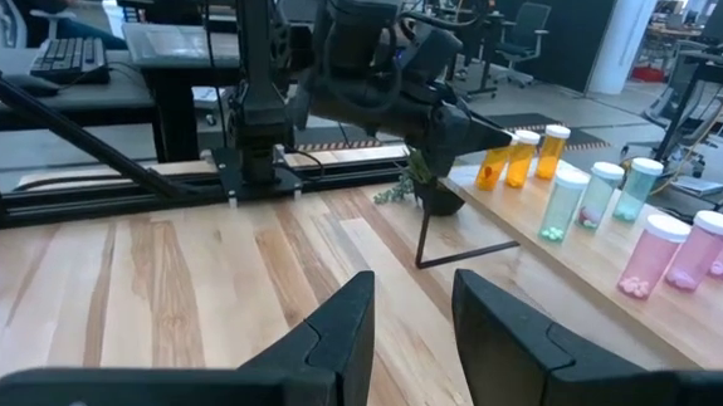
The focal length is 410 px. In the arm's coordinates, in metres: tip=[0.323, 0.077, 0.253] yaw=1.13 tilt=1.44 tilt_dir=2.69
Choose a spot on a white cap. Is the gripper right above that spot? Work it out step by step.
White cap: pixel (716, 223)
Going straight down, the gripper lands: below the image
Gap right in the image ~ 0.241 m
Gap up in the image ~ 0.170 m
Image right, in the arm's axes = (cos(yaw), sin(yaw)) = (cos(1.13), sin(1.13)) = (0.427, 0.904)
Image up, in the arm's axes = (-sin(yaw), cos(yaw)) = (-0.904, 0.427)
Move = gap right * image right + gap up * image up = 0.241 * (0.427, 0.904) + 0.170 * (-0.904, 0.427) = (-0.051, 0.290) m
Target = tip + move = (0.323, 0.077) + (-0.051, 0.290) = (0.272, 0.367) m
Length of the move = sqrt((-0.051)**2 + 0.290**2) = 0.294 m
Lined up (within 0.02 m)? 0.294 >= 0.02, so no
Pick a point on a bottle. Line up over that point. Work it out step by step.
Bottle: pixel (606, 172)
Going straight down, the gripper lands: below the image
Gap right in the image ~ 0.209 m
Gap up in the image ~ 0.267 m
Image right, in the arm's axes = (cos(yaw), sin(yaw)) = (cos(1.13), sin(1.13)) = (0.427, 0.904)
Image up, in the arm's axes = (-sin(yaw), cos(yaw)) = (-0.904, 0.427)
Move = gap right * image right + gap up * image up = 0.209 * (0.427, 0.904) + 0.267 * (-0.904, 0.427) = (-0.152, 0.303) m
Target = tip + move = (0.323, 0.077) + (-0.152, 0.303) = (0.171, 0.380) m
Length of the move = sqrt((-0.152)**2 + 0.303**2) = 0.339 m
Lined up already (within 0.02 m)? 0.339 >= 0.02, so no
